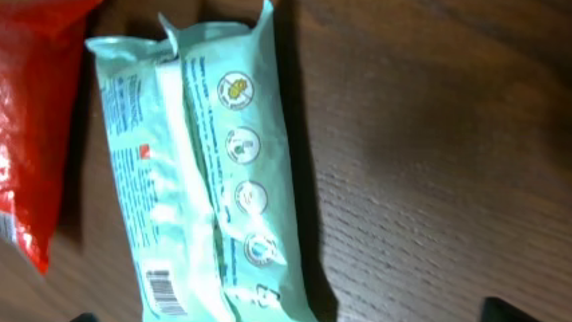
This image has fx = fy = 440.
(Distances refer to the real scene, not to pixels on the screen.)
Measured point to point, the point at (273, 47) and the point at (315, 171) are forty-eight millimetres apart.
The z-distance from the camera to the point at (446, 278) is one hundred fifty-two millimetres.
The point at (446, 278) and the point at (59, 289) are one hundred ninety-five millimetres apart.
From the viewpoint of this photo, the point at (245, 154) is one hundred fifty-one millimetres away.
